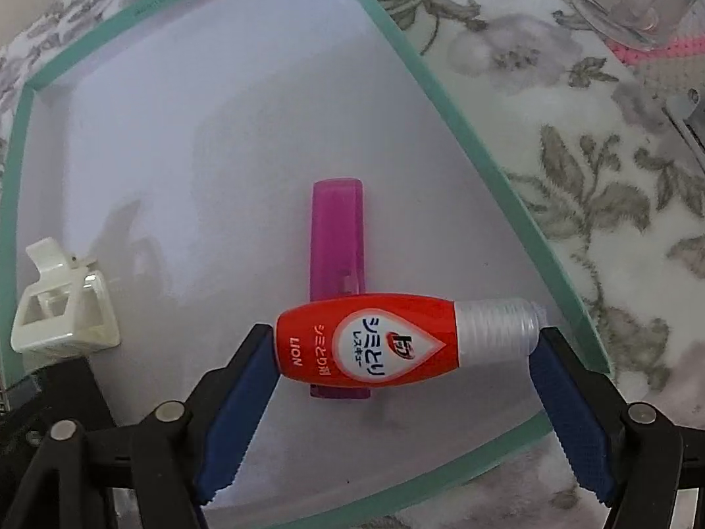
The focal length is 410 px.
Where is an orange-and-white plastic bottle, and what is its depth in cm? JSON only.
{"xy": [352, 340], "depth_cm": 10.6}
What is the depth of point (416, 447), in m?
0.126
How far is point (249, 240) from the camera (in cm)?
15.8
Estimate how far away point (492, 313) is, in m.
0.110
